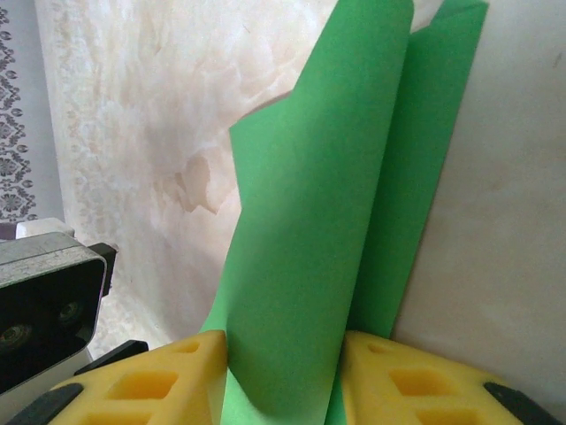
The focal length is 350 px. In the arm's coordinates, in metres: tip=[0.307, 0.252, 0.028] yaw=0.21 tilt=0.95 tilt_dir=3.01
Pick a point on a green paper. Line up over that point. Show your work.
Green paper: pixel (281, 303)
Going straight down, the gripper lands at: (285, 347)
Gap right in the picture ≈ 0.007 m
Gap up in the picture ≈ 0.017 m
Picture right, in the arm's axes = (cos(yaw), sin(yaw)) = (cos(0.21), sin(0.21)) = (0.978, 0.208)
Picture up, in the arm's axes = (-sin(yaw), cos(yaw)) = (-0.208, 0.978)
Move = gap right · picture right + gap up · picture up = 0.007 · (0.978, 0.208) + 0.017 · (-0.208, 0.978) = (0.003, 0.018) m
New position = tip + move = (0.307, 0.252) + (0.003, 0.018) = (0.310, 0.270) m
Length of the move = √(0.003² + 0.018²) = 0.018 m
Already lined up (within 0.02 m)? 0.018 < 0.02, so yes
